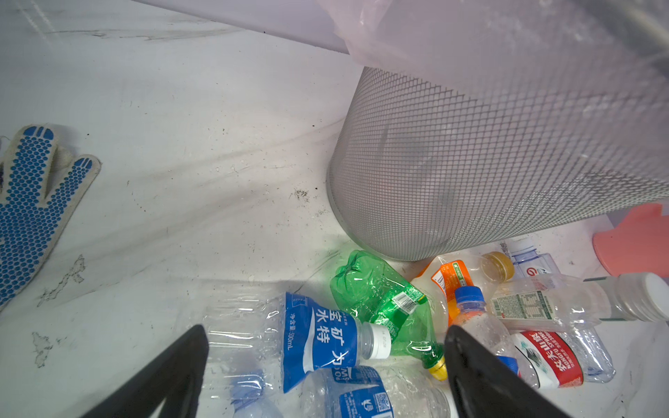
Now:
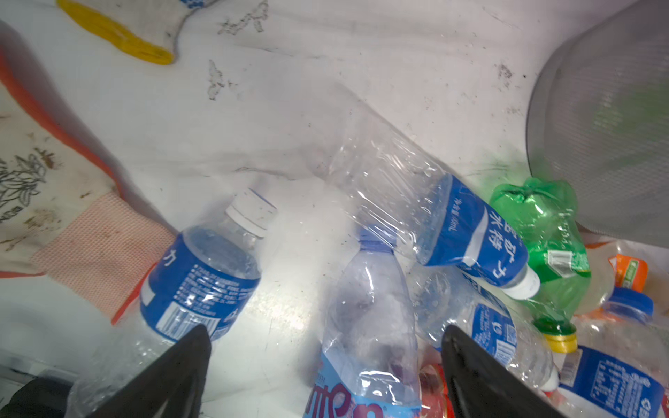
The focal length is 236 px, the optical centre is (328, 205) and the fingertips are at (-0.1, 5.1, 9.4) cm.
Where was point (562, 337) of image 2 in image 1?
[440, 361]
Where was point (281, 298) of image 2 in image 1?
out of view
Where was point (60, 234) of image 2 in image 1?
out of view
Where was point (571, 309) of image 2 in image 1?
[431, 334]
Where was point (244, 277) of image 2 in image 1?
out of view
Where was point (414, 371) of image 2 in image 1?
out of view
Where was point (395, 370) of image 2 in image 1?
out of view
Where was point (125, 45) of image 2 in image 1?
out of view
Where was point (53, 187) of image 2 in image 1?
out of view
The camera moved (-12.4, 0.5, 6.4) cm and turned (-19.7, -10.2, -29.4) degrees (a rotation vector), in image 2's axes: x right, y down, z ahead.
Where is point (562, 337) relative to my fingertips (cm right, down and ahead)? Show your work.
Same point in image 1: (440, 361)
Lens distortion: small
Corrected for the turn = (440, 361) rotated by (19.7, 10.2, 29.4) degrees = (403, 310)
Shift in x = 403 - 562 = -159 px
Pixels from centre = 403 - 328 = 75 px
Depth = (focal length * move right - pixels from centre * move ahead) / shift = (236 * (-12.4) - 75 * 6.4) / (-159) = (-2926.4 - 480) / (-159) = -3406.4 / (-159) = 21.4 cm
Right of the camera ~ 21.3 cm
Down from the camera ~ 11.2 cm
Offset = (right, down, depth) - fingertips = (21.3, 11.2, 21.4) - (-0.1, 5.1, 9.4) = (21.4, 6.1, 12.0) cm
Between the fingers? no
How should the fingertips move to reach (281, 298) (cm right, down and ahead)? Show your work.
Same point in image 1: out of view, so can't triangulate
Estimated depth ~ 20.8 cm
Right of the camera ~ -4.2 cm
Down from the camera ~ 7.7 cm
Offset = (right, down, depth) - fingertips = (-4.2, 7.7, 20.8) - (-0.1, 5.1, 9.4) = (-4.1, 2.6, 11.4) cm
Between the fingers? no
